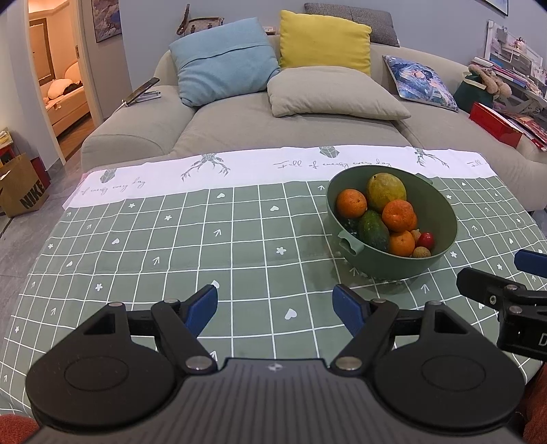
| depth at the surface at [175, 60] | 36.1 inches. |
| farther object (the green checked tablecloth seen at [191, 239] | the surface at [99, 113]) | The surface at [99, 113]. |
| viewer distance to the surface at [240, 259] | 14.1 inches. |
